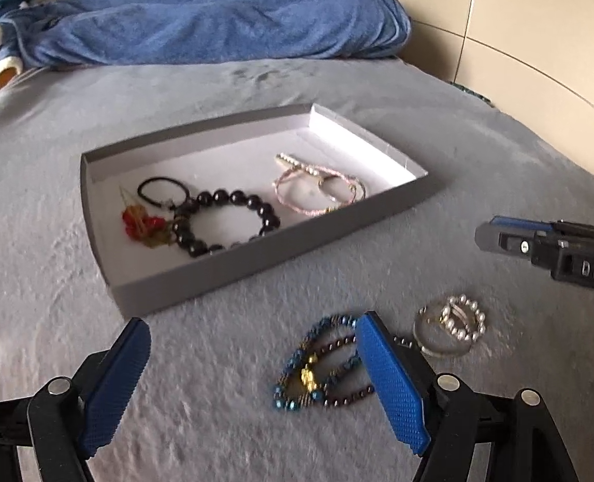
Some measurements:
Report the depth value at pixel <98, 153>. Pixel <98, 153> sits about 26 cm away.
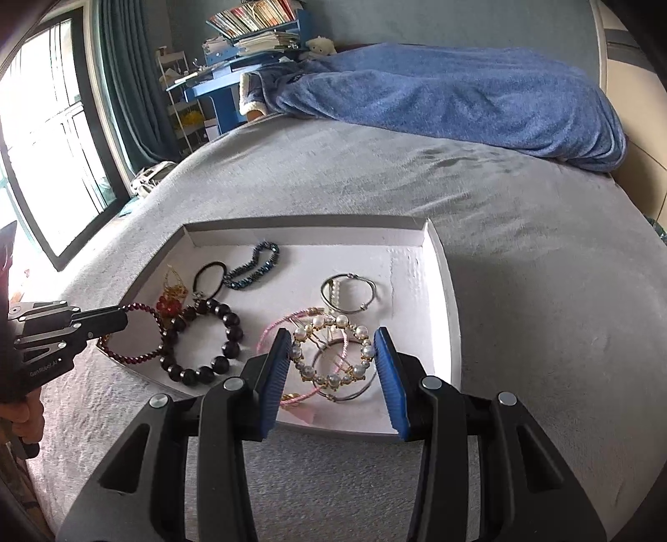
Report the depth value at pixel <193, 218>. Pixel <193, 218> sits about 37 cm away.
